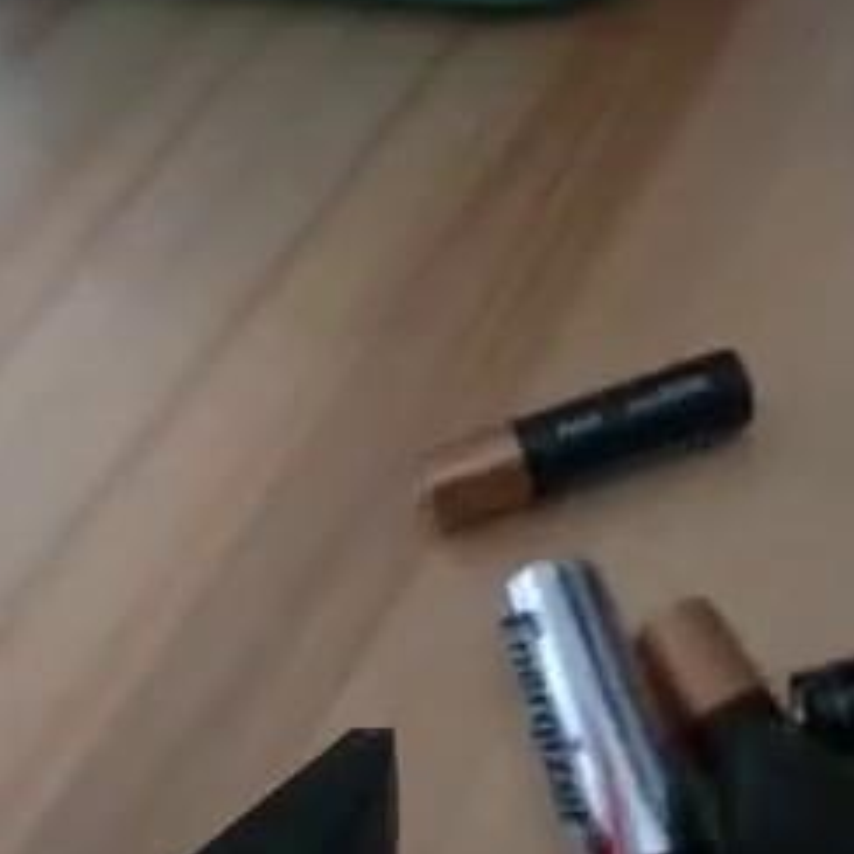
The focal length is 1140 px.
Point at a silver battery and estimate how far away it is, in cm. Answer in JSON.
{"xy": [610, 771], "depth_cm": 11.3}
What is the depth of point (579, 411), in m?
0.142
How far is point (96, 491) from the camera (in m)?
0.163
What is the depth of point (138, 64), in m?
0.227
